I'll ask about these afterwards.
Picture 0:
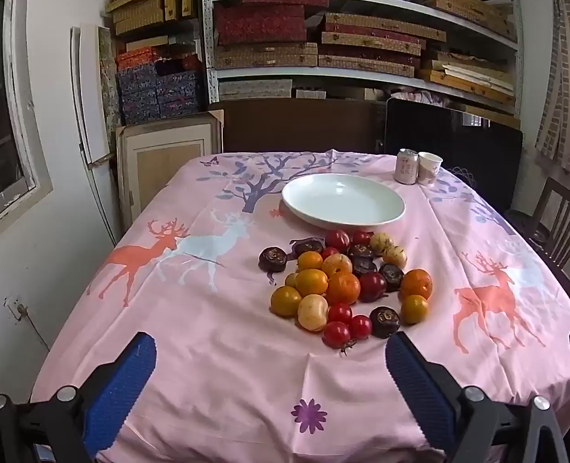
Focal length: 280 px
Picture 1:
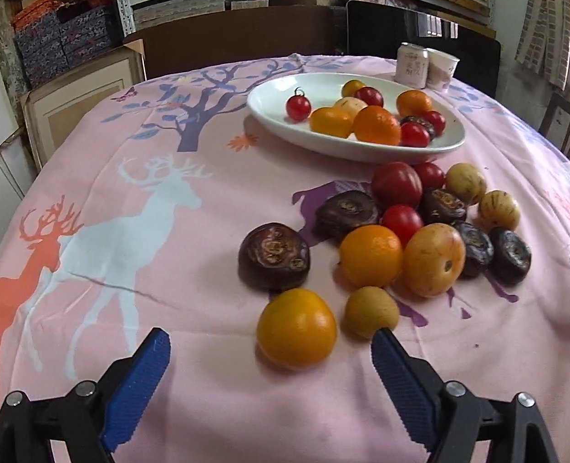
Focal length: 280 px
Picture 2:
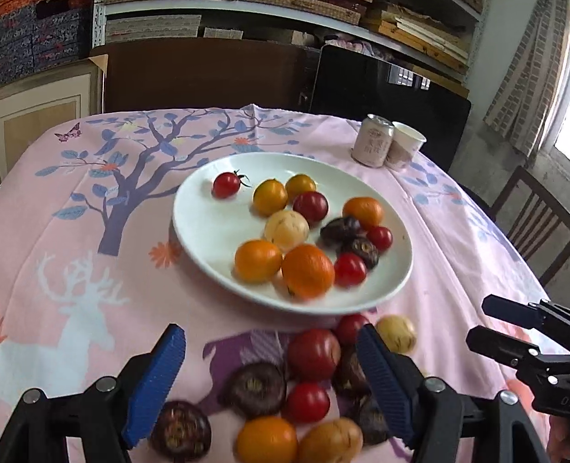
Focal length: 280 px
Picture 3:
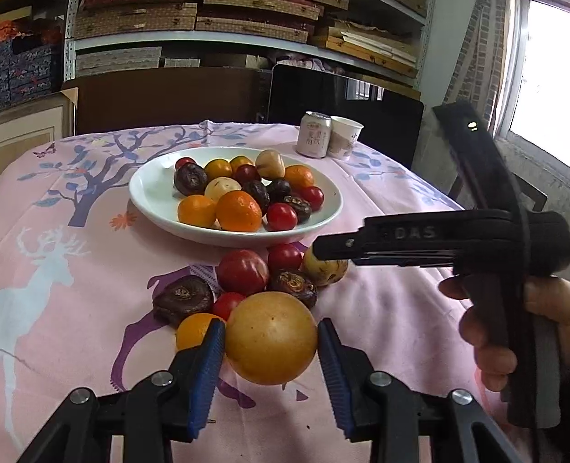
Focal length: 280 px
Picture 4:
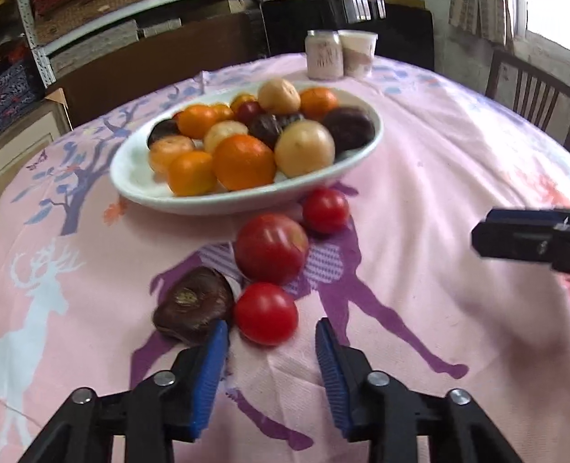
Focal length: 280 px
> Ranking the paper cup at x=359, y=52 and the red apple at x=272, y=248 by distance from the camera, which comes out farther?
That would be the paper cup.
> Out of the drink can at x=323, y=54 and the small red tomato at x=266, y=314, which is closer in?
Going with the small red tomato.
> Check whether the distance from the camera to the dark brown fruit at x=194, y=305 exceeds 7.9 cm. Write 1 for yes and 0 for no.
1
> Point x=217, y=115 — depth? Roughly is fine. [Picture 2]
I'd estimate 53 cm.
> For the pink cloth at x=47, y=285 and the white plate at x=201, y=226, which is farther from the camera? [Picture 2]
My answer is the white plate.
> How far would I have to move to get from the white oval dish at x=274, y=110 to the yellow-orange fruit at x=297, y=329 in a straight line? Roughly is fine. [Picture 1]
Around 27 cm, point to point.
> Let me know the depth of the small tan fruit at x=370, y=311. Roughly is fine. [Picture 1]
Estimated at 13 cm.
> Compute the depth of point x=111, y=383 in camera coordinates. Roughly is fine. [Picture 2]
Close to 6 cm.
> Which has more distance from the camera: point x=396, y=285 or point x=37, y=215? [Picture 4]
Point x=37, y=215 is further.
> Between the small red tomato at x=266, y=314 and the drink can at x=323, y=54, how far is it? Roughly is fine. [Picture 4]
Close to 45 cm.
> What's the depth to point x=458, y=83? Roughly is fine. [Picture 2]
Its depth is about 129 cm.
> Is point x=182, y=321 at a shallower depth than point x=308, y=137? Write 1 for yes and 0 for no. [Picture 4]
1
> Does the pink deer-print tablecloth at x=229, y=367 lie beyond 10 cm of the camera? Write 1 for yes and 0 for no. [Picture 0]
1
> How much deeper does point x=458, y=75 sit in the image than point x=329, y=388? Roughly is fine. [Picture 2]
105 cm, approximately.
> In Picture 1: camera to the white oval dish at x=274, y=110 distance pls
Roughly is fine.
I'd estimate 31 cm.
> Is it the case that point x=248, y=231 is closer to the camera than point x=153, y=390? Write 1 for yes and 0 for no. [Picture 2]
0
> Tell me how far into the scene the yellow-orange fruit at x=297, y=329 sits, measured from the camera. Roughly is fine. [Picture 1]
Close to 11 cm.
